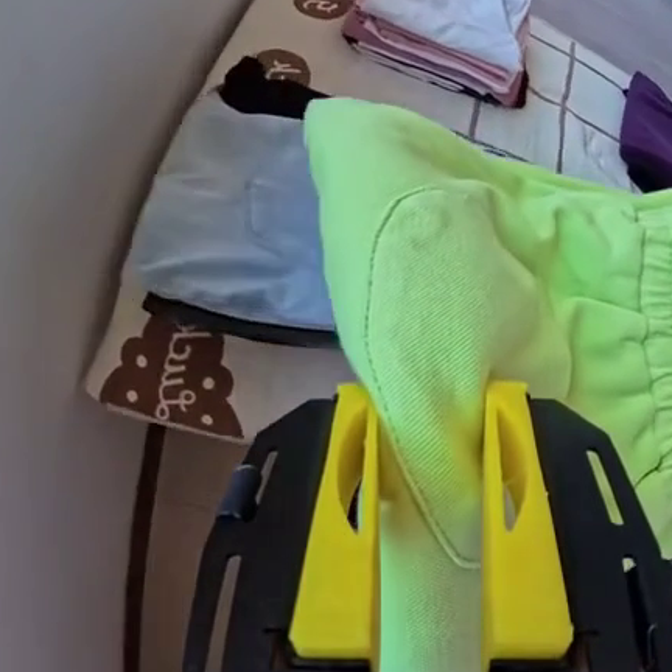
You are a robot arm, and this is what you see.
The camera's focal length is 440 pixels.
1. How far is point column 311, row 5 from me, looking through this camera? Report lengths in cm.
It's about 82.3 centimetres away.
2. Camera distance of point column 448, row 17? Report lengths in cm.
It's 70.5 centimetres away.
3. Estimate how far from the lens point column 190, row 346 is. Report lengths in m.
Roughly 0.683 metres.
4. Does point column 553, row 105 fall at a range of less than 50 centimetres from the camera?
no
